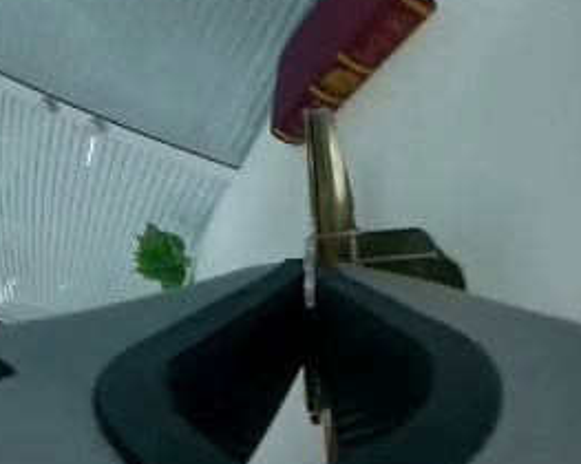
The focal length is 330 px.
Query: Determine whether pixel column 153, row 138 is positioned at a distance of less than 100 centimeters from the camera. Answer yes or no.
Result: yes
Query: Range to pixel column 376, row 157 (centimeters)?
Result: about 26.4 centimeters
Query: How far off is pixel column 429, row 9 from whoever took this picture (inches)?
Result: about 8.4 inches
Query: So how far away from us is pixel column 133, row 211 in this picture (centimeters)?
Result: about 73.3 centimeters
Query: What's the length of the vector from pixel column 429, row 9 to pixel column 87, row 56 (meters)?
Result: about 0.526 meters
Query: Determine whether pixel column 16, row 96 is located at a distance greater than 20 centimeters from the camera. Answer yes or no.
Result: yes
